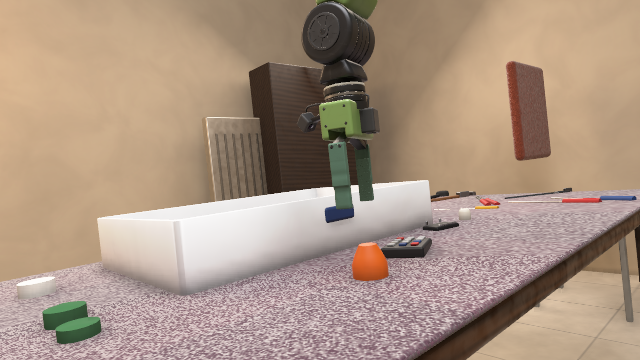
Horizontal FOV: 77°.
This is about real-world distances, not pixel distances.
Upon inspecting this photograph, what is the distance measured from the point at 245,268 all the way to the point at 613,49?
316.4 centimetres

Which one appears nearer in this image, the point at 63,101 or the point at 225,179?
the point at 63,101

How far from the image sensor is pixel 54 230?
8.190 ft

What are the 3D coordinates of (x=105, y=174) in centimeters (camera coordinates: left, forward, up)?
(143.3, 270.7, 3.7)

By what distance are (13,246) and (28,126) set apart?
2.345 feet

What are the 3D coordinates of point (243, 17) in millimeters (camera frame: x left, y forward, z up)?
(663, 3513, 1409)

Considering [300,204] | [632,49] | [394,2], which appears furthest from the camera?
[394,2]

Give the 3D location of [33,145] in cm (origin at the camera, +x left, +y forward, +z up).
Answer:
(173.4, 245.2, 20.9)

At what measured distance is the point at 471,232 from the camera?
3.006 feet

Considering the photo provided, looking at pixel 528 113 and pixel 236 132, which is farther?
pixel 236 132

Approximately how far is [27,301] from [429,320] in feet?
2.278

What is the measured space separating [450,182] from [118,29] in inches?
117.75

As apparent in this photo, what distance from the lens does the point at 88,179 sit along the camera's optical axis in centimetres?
263.8

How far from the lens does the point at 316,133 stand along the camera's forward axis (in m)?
3.457

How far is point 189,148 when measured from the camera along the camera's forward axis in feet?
10.207

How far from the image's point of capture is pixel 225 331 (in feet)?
1.519

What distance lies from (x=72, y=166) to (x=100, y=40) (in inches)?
34.48

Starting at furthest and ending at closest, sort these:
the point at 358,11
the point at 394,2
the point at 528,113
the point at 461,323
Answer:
1. the point at 394,2
2. the point at 528,113
3. the point at 358,11
4. the point at 461,323

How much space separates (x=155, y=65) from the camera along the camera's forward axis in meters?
2.976

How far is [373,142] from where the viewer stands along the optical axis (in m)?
4.427

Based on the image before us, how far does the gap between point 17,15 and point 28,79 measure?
0.385m

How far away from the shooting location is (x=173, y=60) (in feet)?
10.072

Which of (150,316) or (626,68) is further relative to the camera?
(626,68)
